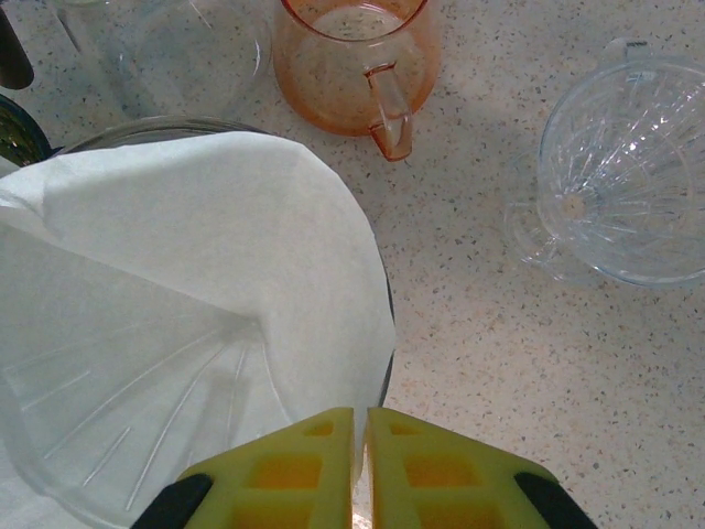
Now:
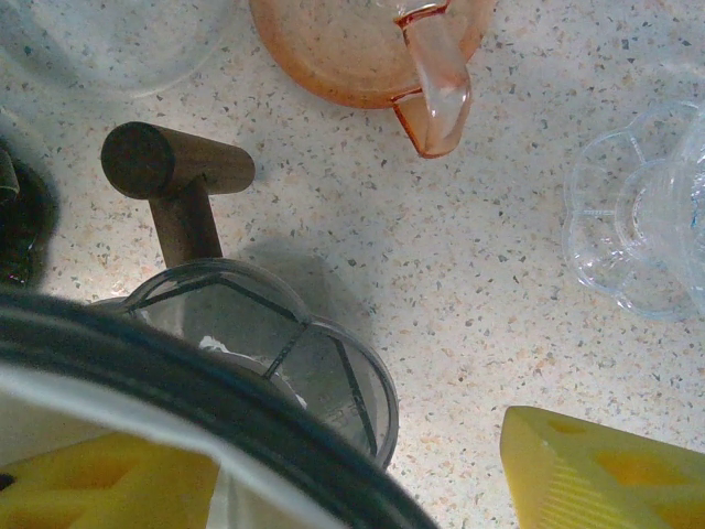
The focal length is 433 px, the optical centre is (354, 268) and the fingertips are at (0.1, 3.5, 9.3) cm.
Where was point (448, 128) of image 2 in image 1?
[397, 138]
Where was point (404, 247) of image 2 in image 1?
[385, 234]
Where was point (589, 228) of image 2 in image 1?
[522, 218]
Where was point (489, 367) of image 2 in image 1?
[453, 325]
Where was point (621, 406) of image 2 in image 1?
[560, 356]
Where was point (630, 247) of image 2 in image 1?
[552, 232]
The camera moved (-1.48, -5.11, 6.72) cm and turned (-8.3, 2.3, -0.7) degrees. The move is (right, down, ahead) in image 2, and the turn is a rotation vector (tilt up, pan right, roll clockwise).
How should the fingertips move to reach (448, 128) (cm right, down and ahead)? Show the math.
Same point in image 1: (397, 138)
Lens distortion: small
With the camera's turn undone = (397, 138) rotated by (8.3, -2.3, 0.7) degrees = (383, 67)
Disparity in x = 383 - 448 = -65 px
Pixels from centre = 383 - 354 = 29 px
Depth = (focal length · move right - pixels from centre · move ahead) / disparity = (433 · (-1.48) - 29 · 6.72) / (-65) = (-640.84 - 194.88) / (-65) = -835.72 / (-65) = 12.9 cm
Right of the camera = (x - centre x) · depth / focal length = (448 - 354) · 12.9 / 433 = 2.8 cm
Down from the camera = (y - centre y) · depth / focal length = (128 - 268) · 12.9 / 433 = -4.2 cm
Offset = (right, down, depth) - fingertips = (2.8, -4.2, 12.9) - (0.1, 3.5, 9.3) = (2.7, -7.7, 3.6) cm
Between the fingers? no
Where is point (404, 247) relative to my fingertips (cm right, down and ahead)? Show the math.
Same point in image 1: (385, 234)
Lens distortion: small
With the camera's turn undone = (385, 234) rotated by (8.3, -2.3, 0.7) degrees = (369, 170)
Disparity in y = 170 - 247 = -77 px
Pixels from centre = 170 - 268 = -98 px
Depth = (focal length · move down - pixels from centre · move ahead) / disparity = (433 · (-5.11) - (-98) · 6.72) / (-77) = (-2212.63 - (-658.56)) / (-77) = -1554.07 / (-77) = 20.2 cm
Right of the camera = (x - centre x) · depth / focal length = (404 - 354) · 20.2 / 433 = 2.3 cm
Down from the camera = (y - centre y) · depth / focal length = (247 - 268) · 20.2 / 433 = -1.0 cm
Offset = (right, down, depth) - fingertips = (2.3, -1.0, 20.2) - (0.1, 3.5, 9.3) = (2.2, -4.5, 10.9) cm
Between the fingers? no
